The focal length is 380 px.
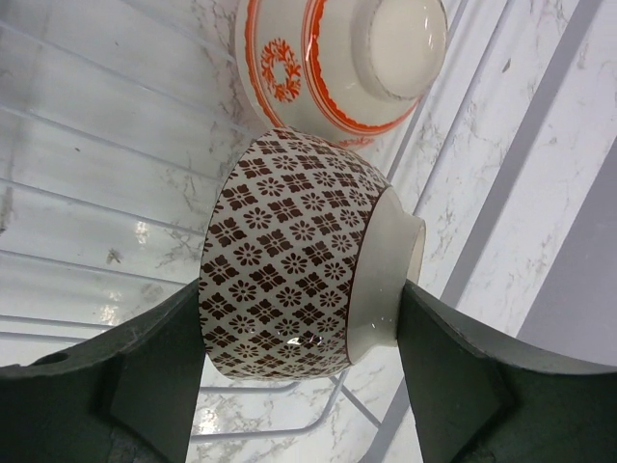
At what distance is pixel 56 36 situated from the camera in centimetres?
16.8

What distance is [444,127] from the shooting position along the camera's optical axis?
29.6cm

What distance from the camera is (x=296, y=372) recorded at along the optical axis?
13.3 cm

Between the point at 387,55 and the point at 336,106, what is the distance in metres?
0.03

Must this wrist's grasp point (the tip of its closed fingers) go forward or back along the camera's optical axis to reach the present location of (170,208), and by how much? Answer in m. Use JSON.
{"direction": "forward", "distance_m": 0.066}

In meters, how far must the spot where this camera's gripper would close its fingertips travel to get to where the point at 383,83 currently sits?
0.10

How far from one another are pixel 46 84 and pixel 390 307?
181 millimetres

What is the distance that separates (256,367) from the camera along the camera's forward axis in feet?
0.43

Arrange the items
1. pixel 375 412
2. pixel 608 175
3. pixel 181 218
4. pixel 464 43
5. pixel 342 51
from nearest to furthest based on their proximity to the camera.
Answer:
pixel 342 51 < pixel 181 218 < pixel 464 43 < pixel 375 412 < pixel 608 175

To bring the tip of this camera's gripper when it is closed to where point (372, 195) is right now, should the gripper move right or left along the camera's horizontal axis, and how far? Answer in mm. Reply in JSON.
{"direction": "right", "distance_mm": 24}

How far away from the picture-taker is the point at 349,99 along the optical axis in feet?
0.57

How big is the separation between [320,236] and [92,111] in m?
0.14

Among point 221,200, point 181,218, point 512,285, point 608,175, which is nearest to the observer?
point 221,200

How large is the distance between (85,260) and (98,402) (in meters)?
0.16

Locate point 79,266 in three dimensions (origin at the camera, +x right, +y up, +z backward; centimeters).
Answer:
(-12.2, -1.8, -20.1)

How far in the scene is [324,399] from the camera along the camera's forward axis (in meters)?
0.33

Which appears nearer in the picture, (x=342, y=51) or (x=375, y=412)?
(x=342, y=51)

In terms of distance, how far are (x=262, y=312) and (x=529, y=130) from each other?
0.34 meters

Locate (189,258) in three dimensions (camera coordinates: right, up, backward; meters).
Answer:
(-0.072, -0.016, -0.230)

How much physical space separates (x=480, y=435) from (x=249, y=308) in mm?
70

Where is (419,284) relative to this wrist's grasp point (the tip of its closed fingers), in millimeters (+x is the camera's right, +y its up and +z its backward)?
(105, -26, -193)

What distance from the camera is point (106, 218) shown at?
20.1 centimetres

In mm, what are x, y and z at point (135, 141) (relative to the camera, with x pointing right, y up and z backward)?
(-90, 48, -196)

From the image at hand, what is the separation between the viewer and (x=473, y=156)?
32.3 cm

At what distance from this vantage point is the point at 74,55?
17.3 centimetres
